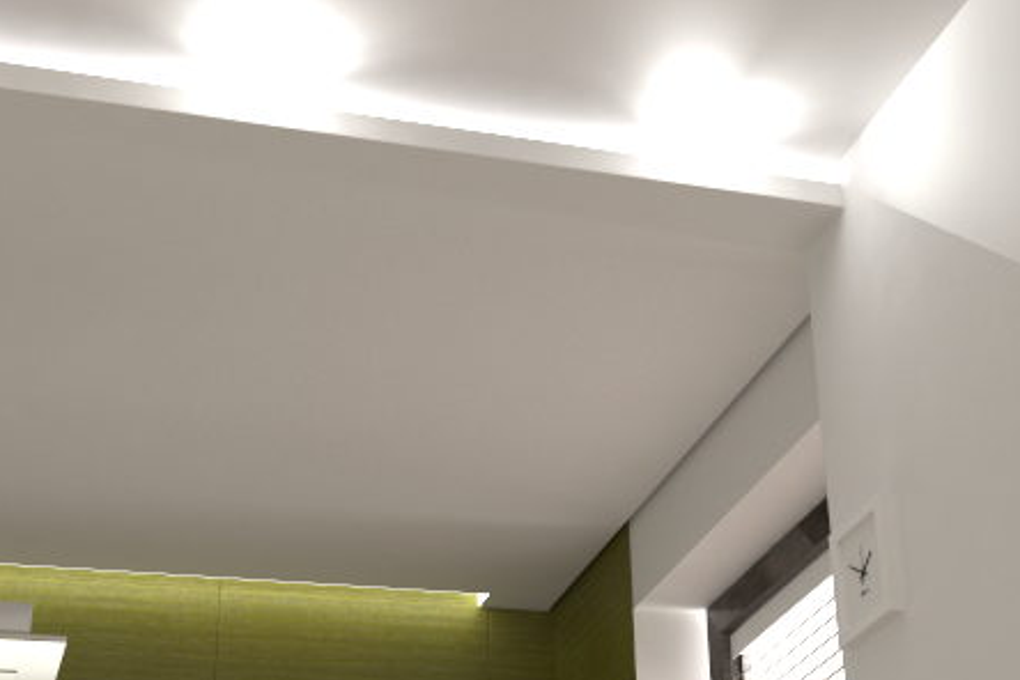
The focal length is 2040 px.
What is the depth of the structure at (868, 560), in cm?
302.1
